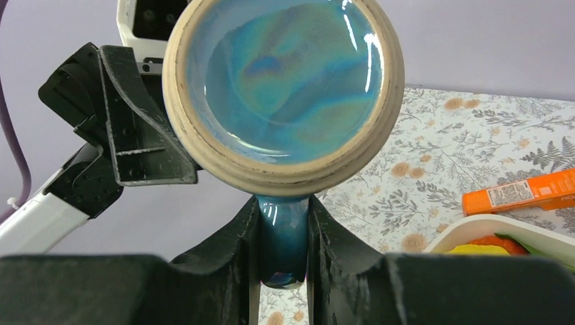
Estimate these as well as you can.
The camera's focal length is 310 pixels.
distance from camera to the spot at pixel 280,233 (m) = 0.12
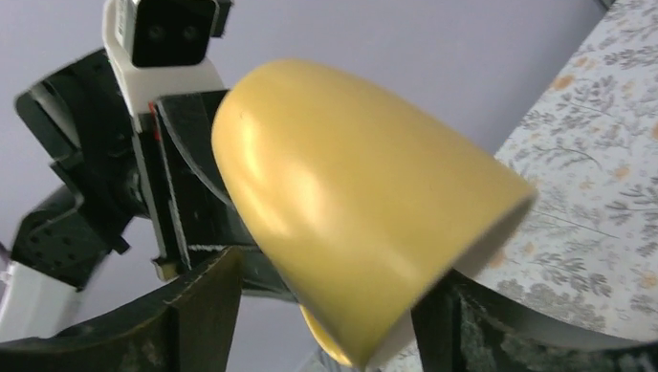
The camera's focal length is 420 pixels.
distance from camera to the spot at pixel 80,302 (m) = 0.32
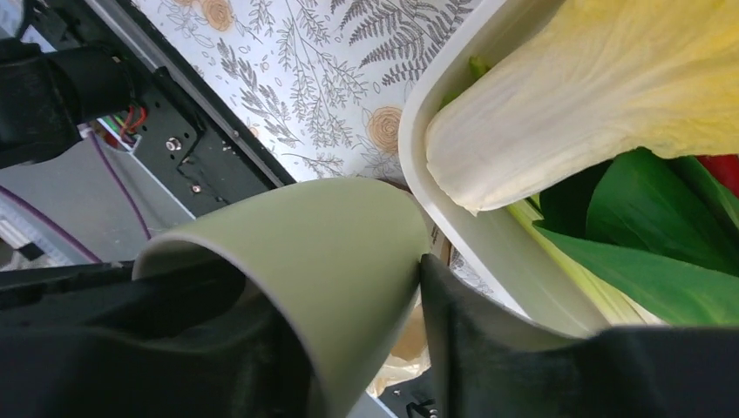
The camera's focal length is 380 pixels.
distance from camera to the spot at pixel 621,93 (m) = 0.17
